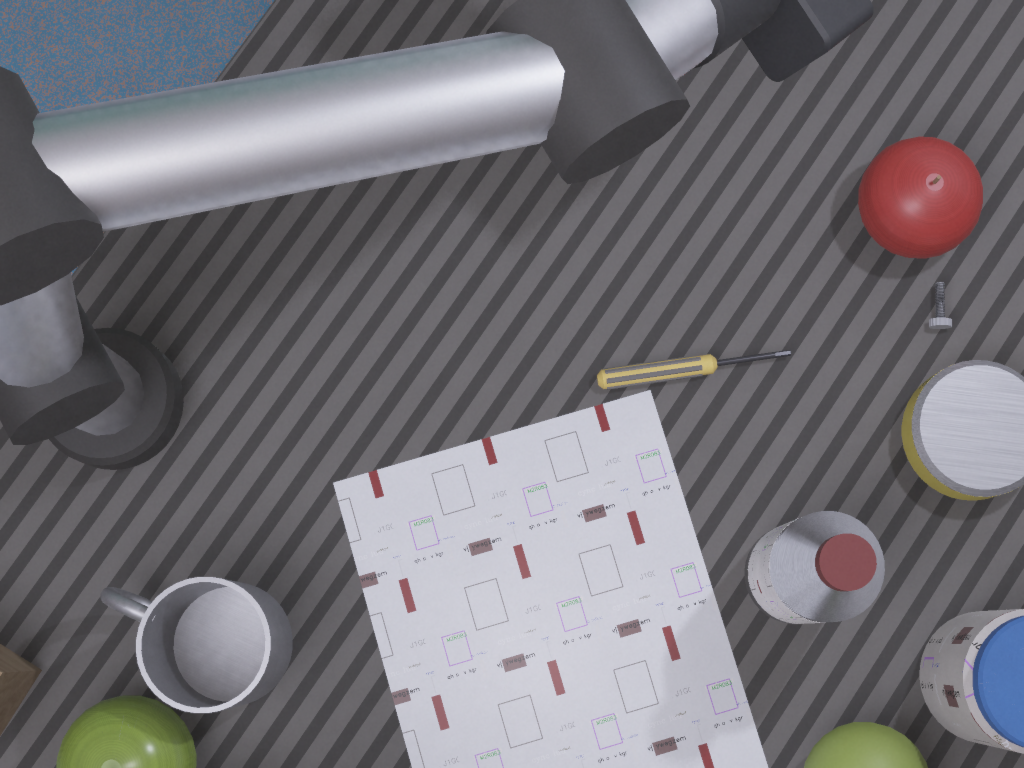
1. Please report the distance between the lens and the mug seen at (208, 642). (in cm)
97.7 centimeters
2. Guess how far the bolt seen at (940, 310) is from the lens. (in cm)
100.4 centimeters
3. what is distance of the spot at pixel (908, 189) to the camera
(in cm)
95.6 centimeters
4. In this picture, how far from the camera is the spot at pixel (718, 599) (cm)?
98.4 centimeters
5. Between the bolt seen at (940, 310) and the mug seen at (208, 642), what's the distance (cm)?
50.6 centimeters
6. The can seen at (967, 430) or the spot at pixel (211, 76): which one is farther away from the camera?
The spot at pixel (211, 76)
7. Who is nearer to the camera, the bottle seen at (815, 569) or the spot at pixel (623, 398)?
The bottle seen at (815, 569)
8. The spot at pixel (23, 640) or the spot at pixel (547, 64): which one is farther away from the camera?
The spot at pixel (23, 640)
